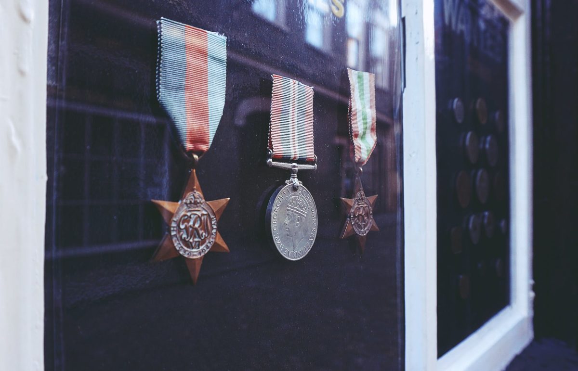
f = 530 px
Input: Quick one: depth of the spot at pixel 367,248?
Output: 30.0 cm
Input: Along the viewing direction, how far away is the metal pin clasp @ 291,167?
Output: 24.9 cm
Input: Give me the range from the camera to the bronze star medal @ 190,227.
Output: 20.5 cm
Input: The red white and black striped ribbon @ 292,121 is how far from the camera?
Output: 25.0 cm
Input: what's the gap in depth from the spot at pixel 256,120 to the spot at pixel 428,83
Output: 9.0 cm
